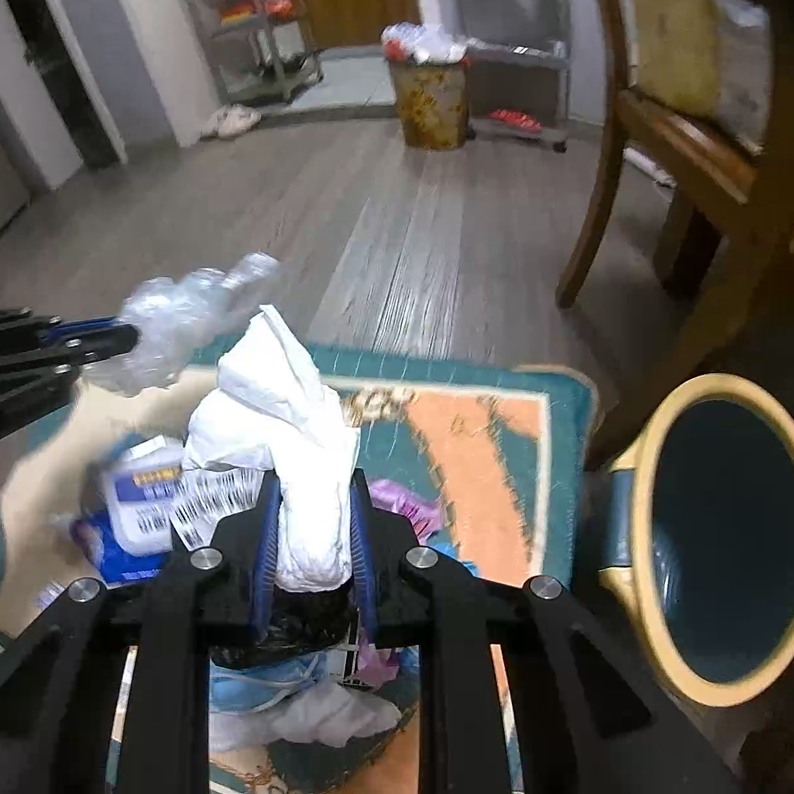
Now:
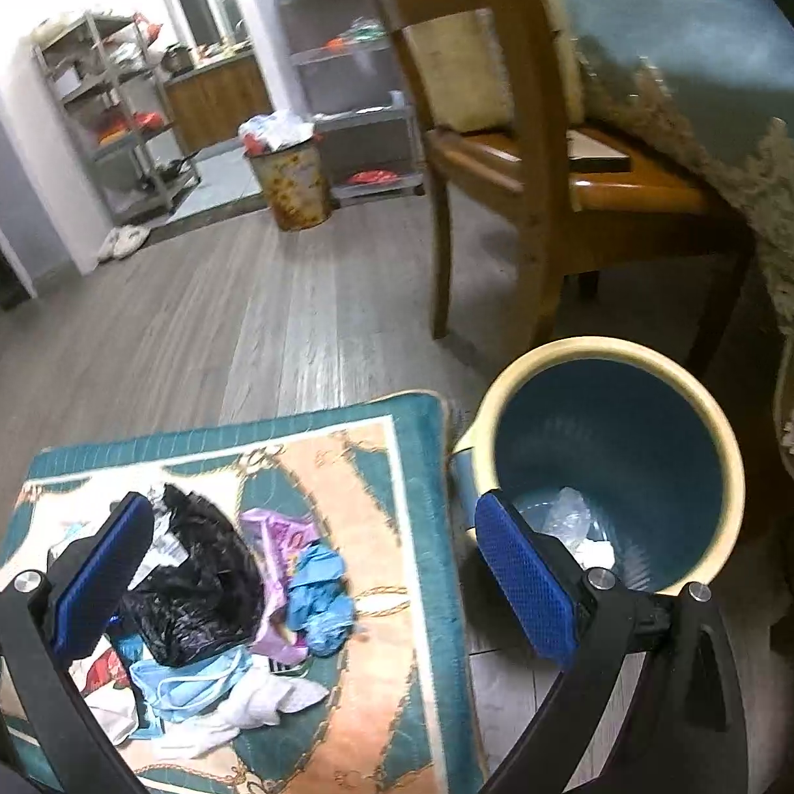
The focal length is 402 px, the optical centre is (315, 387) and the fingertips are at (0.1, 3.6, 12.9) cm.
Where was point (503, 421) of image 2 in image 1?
[664, 446]
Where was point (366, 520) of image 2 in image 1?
[498, 518]
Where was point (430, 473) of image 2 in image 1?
[576, 480]
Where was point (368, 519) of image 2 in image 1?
[501, 519]
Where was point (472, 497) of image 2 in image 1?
[621, 528]
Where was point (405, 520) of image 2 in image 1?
[542, 532]
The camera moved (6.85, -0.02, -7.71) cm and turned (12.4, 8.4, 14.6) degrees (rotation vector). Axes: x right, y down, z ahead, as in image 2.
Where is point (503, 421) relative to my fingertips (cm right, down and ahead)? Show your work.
In image 1: (664, 446)
Lens distortion: too large to triangulate
Estimated depth: about 31.6 cm
Right of the camera: about 16.1 cm
Down from the camera: about 3.0 cm
From the fingertips = (right, down, depth) - fingertips = (16.1, 3.0, 31.6) - (0.1, 3.6, 12.9) = (16.0, -0.6, 18.7) cm
Between the fingers? no
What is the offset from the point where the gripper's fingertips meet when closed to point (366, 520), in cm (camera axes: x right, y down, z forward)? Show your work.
In image 1: (498, 518)
Lens distortion: too large to triangulate
Estimated depth: about 30.1 cm
Right of the camera: about 4.0 cm
Down from the camera: about 10.4 cm
From the fingertips = (right, down, depth) - fingertips = (4.0, 10.4, 30.1) - (0.1, 3.6, 12.9) = (3.9, 6.8, 17.2) cm
Between the fingers? no
